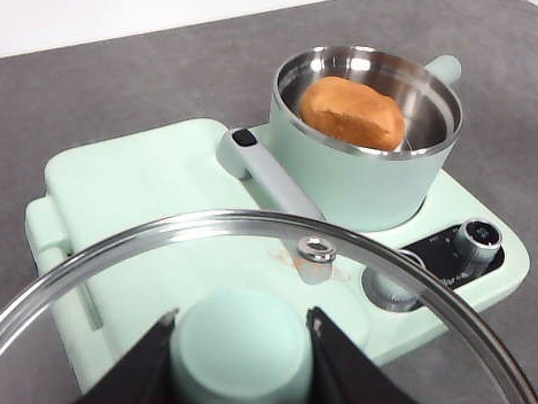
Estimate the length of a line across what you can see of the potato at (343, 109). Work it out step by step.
Actual size: about 9.0 cm
Endpoints: (302, 96), (405, 130)
Size in the image = sqrt((405 - 302)^2 + (130 - 96)^2) = 108 px
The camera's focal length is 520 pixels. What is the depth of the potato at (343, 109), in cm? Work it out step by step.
Distance from the camera = focal length * actual size / size in the image = 520 * 9.0 / 108 = 43.3 cm
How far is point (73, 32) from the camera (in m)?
0.706
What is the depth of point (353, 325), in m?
0.173
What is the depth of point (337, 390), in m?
0.084
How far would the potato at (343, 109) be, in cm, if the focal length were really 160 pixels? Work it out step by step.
Distance from the camera = focal length * actual size / size in the image = 160 * 9.0 / 108 = 13.3 cm
